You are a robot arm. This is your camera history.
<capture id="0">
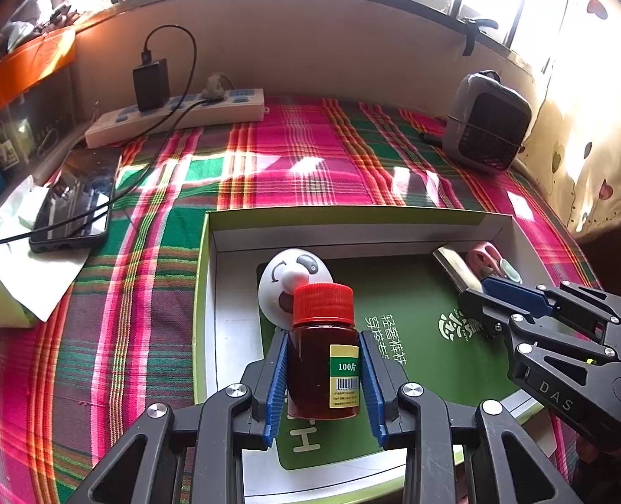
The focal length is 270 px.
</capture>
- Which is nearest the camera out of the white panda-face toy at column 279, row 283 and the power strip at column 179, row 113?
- The white panda-face toy
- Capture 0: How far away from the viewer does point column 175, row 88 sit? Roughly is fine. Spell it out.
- Thirty-four centimetres
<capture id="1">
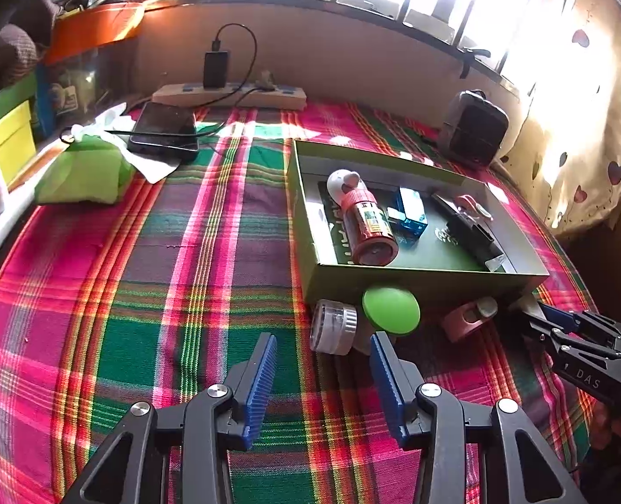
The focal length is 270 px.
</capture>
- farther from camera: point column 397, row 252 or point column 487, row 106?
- Point column 487, row 106
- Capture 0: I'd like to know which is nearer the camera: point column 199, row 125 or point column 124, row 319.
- Point column 124, row 319
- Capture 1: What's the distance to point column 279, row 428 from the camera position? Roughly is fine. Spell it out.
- Eleven centimetres
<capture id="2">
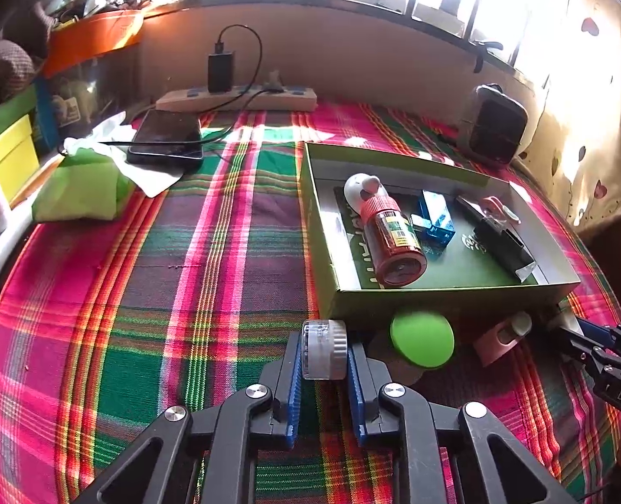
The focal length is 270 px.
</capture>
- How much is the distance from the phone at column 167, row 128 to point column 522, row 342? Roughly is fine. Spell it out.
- Thirty-nine centimetres
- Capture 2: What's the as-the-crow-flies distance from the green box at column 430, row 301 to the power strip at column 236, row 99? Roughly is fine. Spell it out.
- Thirty-eight centimetres
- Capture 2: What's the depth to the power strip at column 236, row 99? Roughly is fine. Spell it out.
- Thirty-four centimetres
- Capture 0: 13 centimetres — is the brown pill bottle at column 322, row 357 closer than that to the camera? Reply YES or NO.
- YES
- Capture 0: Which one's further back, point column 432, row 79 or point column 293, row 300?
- Point column 432, row 79
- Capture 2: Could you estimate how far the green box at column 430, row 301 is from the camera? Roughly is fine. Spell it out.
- Twelve centimetres
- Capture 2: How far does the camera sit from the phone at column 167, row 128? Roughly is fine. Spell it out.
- Twenty-five centimetres
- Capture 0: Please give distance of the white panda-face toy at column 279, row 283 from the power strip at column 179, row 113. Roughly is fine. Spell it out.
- Twenty-eight centimetres
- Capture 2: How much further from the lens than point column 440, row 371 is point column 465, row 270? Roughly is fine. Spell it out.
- Five centimetres
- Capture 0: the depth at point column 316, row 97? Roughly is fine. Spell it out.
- Thirty-nine centimetres
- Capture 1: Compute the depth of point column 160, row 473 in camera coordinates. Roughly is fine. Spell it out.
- Five centimetres
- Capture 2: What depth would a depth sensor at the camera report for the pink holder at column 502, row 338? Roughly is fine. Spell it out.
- Twelve centimetres
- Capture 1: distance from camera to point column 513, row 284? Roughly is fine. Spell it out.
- Eighteen centimetres
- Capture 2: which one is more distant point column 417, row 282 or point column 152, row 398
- Point column 417, row 282
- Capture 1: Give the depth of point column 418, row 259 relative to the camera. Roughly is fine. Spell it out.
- Twenty centimetres
